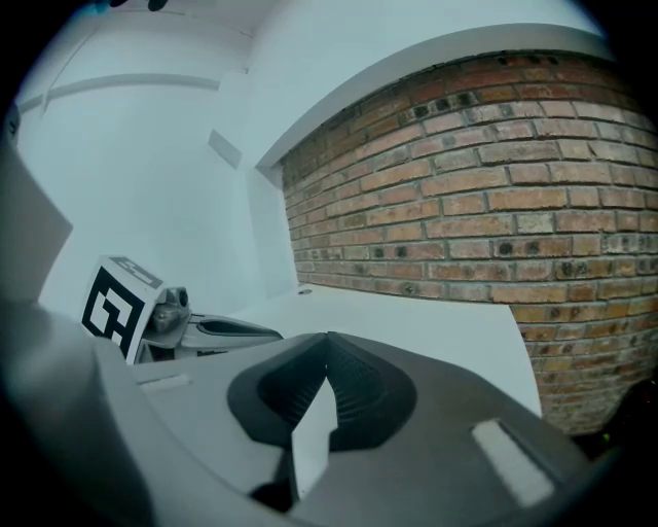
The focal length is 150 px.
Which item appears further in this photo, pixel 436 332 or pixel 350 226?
pixel 350 226

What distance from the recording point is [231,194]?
75.0 cm

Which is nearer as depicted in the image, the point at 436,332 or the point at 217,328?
the point at 217,328

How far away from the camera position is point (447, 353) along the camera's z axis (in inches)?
8.61

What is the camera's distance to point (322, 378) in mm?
95

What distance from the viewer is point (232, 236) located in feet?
2.494

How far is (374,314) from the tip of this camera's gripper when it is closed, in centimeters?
35.5

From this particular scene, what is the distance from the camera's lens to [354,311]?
18.03 inches

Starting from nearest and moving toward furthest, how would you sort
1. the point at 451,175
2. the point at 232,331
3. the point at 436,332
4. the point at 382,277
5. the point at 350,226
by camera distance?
the point at 232,331, the point at 436,332, the point at 451,175, the point at 382,277, the point at 350,226

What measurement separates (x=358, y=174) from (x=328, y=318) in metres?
0.490

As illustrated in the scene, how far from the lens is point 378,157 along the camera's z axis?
0.439 meters

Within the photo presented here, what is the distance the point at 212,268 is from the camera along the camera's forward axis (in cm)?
68.8

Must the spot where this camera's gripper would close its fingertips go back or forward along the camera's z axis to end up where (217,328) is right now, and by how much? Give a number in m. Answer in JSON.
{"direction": "forward", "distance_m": 0.043}

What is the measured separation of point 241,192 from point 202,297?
0.586 metres

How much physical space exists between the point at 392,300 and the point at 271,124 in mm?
866

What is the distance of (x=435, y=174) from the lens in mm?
345

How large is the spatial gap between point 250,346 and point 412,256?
462 mm

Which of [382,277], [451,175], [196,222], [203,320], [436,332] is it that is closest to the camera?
[203,320]

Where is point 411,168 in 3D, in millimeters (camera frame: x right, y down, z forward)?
(239, -270, 382)

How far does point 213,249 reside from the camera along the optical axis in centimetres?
69.3

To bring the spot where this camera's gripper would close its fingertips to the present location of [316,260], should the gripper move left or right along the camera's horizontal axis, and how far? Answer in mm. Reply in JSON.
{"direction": "left", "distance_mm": 57}

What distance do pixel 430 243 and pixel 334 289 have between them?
0.420 m

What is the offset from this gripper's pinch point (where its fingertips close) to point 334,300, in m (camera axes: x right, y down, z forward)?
(0.026, 0.091, 0.459)

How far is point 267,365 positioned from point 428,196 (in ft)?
1.616

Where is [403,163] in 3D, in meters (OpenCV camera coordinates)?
(0.221, -0.292, 0.393)

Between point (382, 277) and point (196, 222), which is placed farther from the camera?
point (196, 222)

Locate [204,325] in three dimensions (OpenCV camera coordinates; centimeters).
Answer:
(-13.6, 7.0, 13.5)
